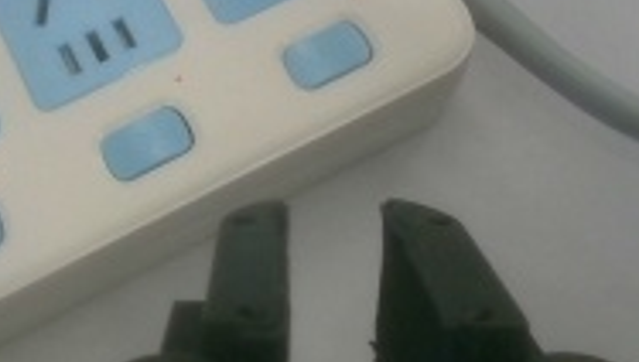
Q1. Depth reading at the spot at <545, 186>?
A1. Somewhere near 18.2cm.

Q2. depth from camera for the spot at <244, 134>
A2. That's 15.2cm.

Q3. Along the viewing direction, how far away is the spot at <121, 268>?
A3. 15.8cm or so.

Q4. Which is closer to where the photo was taken from, the spot at <616, 158> or the spot at <404, 97>?
A4. The spot at <404, 97>, it seems.

Q5. What depth would a depth sensor at the camera report for the spot at <422, 22>?
A5. Around 16.2cm.

